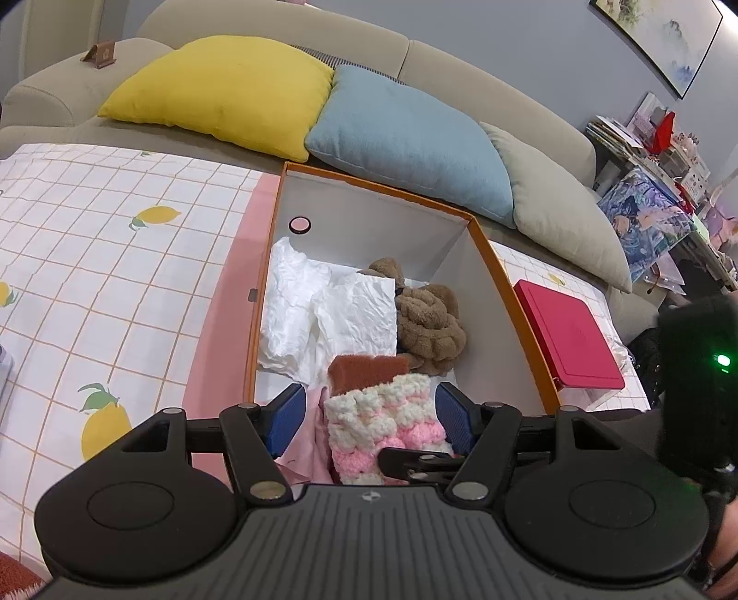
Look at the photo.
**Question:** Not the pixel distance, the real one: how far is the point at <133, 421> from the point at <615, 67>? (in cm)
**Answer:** 198.9 centimetres.

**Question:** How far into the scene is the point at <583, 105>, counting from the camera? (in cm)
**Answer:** 119.5 centimetres.

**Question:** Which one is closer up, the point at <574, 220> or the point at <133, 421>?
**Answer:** The point at <133, 421>.

